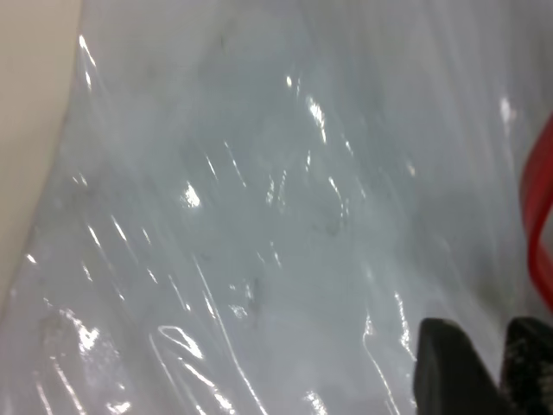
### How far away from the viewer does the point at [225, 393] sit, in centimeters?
Approximately 22.1 centimeters.

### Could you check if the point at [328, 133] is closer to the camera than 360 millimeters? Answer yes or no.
yes

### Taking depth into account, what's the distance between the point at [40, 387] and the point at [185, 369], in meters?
They're about 0.073 meters apart.

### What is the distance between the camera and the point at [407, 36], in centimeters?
Depth: 21.0 centimeters.

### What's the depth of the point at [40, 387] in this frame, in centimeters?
About 24.5 centimeters.

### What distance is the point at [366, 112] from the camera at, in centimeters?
About 21.3 centimeters.

